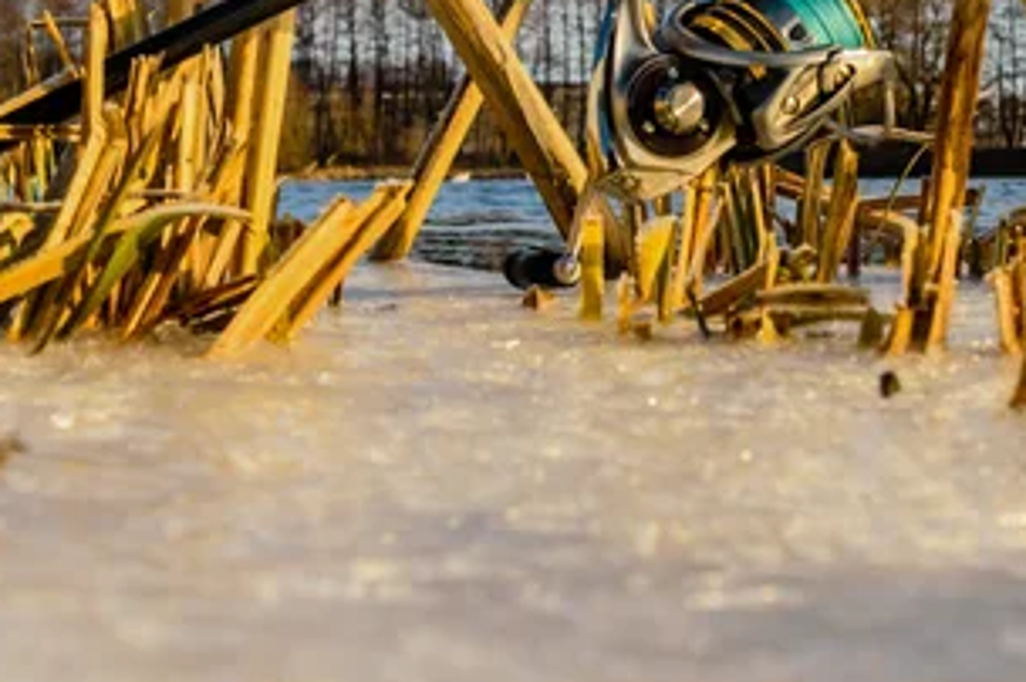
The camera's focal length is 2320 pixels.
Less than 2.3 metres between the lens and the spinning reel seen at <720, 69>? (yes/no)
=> Yes.
